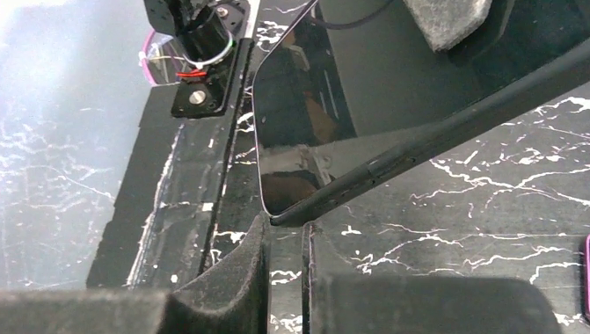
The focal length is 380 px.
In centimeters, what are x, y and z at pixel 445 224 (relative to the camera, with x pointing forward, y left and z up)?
(31.1, -12.5, -4.8)

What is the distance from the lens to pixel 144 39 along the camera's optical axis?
56.4 centimetres

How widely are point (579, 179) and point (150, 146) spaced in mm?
426

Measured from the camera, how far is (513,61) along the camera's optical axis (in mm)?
75

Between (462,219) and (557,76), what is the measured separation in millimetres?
264

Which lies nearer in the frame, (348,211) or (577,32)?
(577,32)

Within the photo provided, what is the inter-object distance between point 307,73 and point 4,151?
55.1 centimetres

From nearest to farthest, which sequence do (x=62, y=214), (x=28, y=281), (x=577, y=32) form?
(x=577, y=32)
(x=28, y=281)
(x=62, y=214)

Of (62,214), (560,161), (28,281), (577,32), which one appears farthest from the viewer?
(62,214)

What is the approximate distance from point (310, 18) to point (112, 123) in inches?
16.59

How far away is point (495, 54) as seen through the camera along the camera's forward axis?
3.08 inches

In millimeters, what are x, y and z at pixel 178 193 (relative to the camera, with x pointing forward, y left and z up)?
(403, 122, -28)

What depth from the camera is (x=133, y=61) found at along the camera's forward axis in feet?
1.781

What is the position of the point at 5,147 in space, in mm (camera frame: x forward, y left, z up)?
(524, 387, 26)

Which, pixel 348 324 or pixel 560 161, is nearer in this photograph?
pixel 348 324

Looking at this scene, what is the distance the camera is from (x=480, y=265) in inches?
11.32

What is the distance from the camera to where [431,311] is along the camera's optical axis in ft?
0.104

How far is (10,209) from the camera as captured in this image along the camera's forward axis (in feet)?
1.504

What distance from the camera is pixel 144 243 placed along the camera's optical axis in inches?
14.99

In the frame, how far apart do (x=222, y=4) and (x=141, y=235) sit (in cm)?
33.5

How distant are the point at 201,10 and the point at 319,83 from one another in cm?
35.8

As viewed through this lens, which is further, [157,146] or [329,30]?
[157,146]

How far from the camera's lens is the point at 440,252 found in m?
0.300
